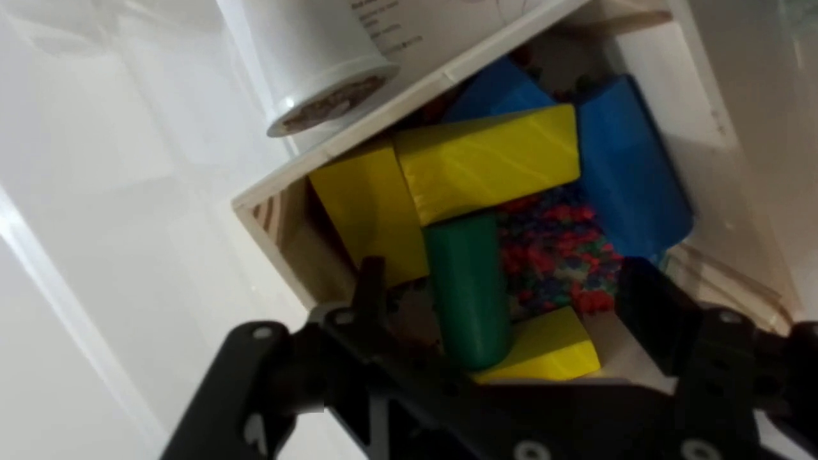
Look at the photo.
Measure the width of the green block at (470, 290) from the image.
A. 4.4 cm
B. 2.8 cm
B. 2.8 cm
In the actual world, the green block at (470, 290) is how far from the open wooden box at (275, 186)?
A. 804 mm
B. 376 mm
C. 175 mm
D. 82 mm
D. 82 mm
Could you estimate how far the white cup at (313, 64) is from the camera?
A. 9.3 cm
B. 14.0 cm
B. 14.0 cm
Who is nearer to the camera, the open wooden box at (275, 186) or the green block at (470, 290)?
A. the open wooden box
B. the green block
A. the open wooden box
